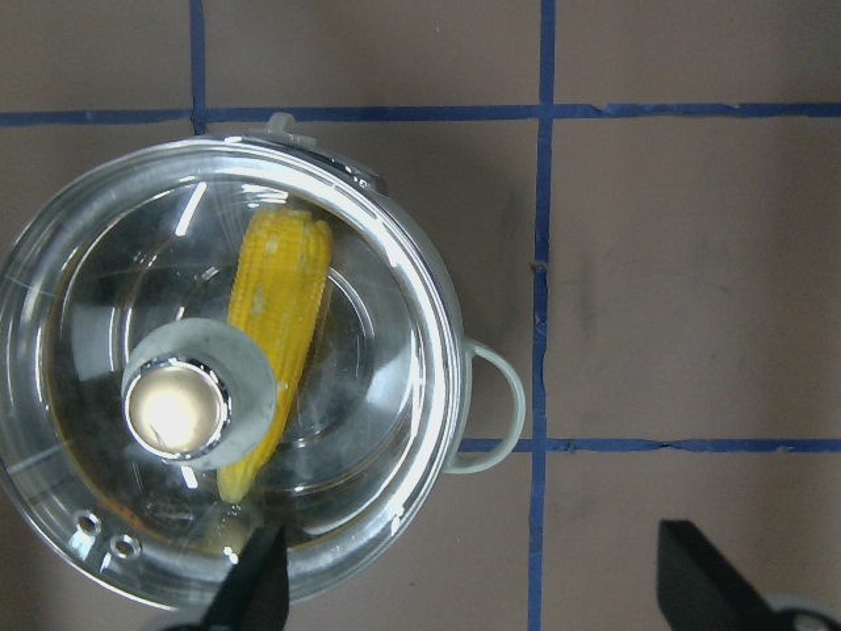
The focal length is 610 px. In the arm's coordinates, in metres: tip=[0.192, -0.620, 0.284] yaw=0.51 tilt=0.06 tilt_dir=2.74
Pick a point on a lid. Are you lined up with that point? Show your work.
Lid: at (383, 381)
Going straight down, the gripper lands at: (458, 415)
Offset right in the picture ≈ -0.048 m
Offset up in the picture ≈ 0.003 m
Picture right, in the arm's axes = (cos(yaw), sin(yaw)) = (cos(0.51), sin(0.51)) = (0.873, 0.488)
Picture up, in the arm's axes = (-sin(yaw), cos(yaw)) = (-0.488, 0.873)
Move = offset right * picture right + offset up * picture up = -0.048 * (0.873, 0.488) + 0.003 * (-0.488, 0.873) = (-0.043, -0.021) m
Target = tip + move = (0.192, -0.620) + (-0.043, -0.021) = (0.149, -0.641) m
Distance to move = sqrt((-0.043)^2 + (-0.021)^2) = 0.048 m
Lined up (within 0.02 m)? 0.048 >= 0.02, so no
